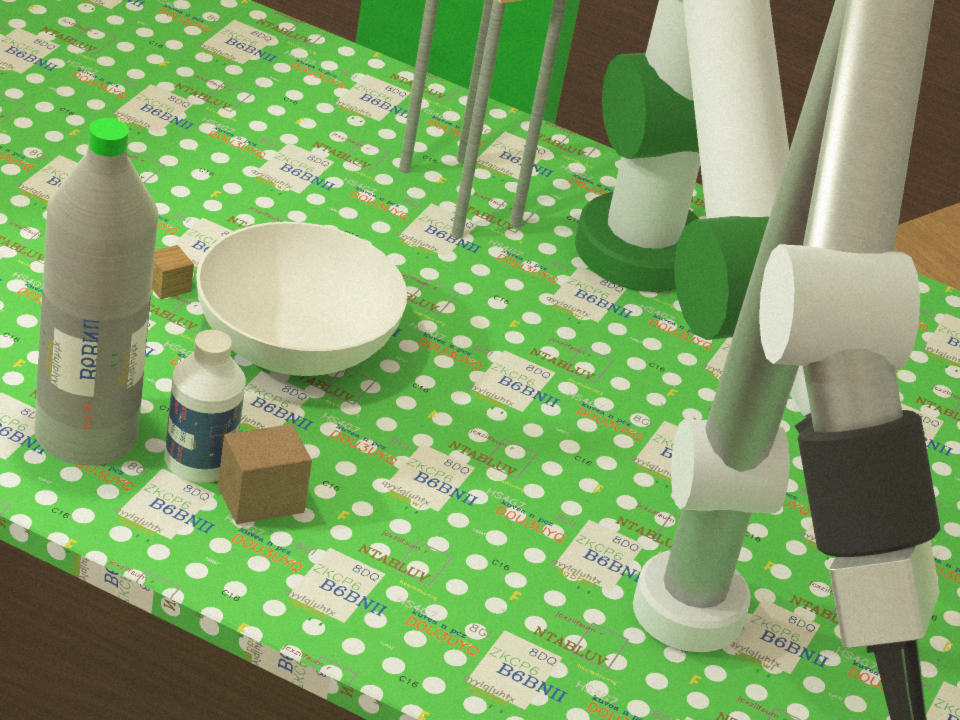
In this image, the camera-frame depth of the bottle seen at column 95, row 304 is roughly 2.04 m.
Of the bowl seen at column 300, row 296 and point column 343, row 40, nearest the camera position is the bowl seen at column 300, row 296.
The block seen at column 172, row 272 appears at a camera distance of 2.32 m.
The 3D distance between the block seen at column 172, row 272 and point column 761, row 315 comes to 0.90 m.
